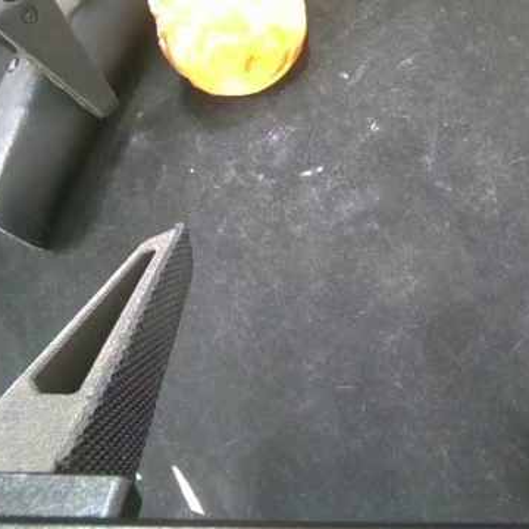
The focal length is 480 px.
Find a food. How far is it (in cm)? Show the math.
Location: (232, 41)
Edge pixels: (162, 47), (301, 47)
Apparent size = 301 - 162 = 139 px
Physical size ≈ 6.8 cm
Depth = focal length * physical size / apparent size = 480 * 6.8 / 139 = 23.5 cm
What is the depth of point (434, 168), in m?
0.212
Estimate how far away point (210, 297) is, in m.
0.218
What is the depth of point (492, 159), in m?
0.206
